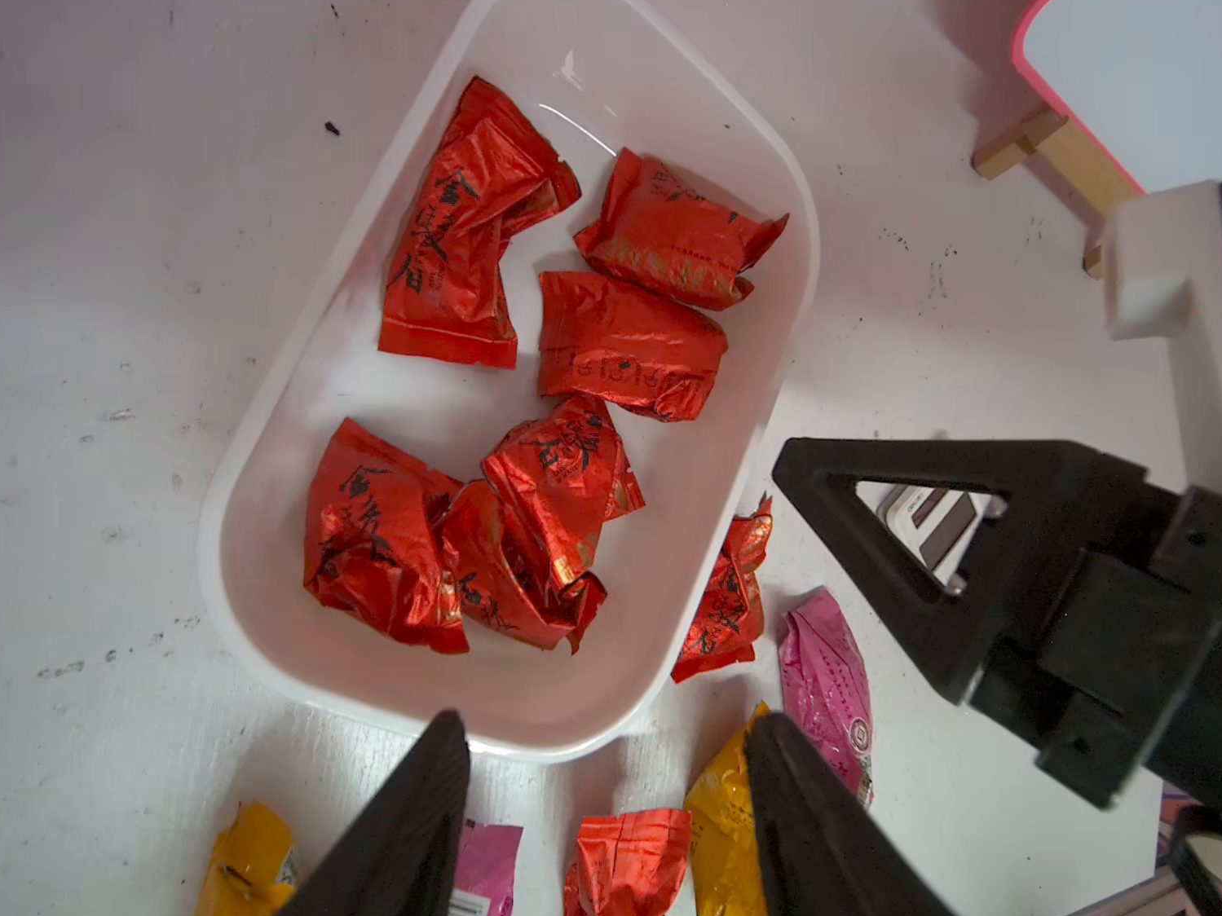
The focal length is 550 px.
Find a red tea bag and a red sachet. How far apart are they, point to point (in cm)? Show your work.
Red tea bag: pixel (629, 349), depth ~ 23.0 cm
Red sachet: pixel (667, 240), depth ~ 22.8 cm
Offset across the image ~ 4.5 cm
Depth offset = 23.0 - 22.8 = 0.2 cm
Straight-line distance = sqrt(offset across the image**2 + depth offset**2) = sqrt(4.5**2 + 0.2**2) = 4.5 cm
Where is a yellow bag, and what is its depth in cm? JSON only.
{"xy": [727, 878], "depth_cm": 26.3}
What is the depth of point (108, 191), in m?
0.18
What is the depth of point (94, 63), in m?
0.18
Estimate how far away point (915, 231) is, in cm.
35.5
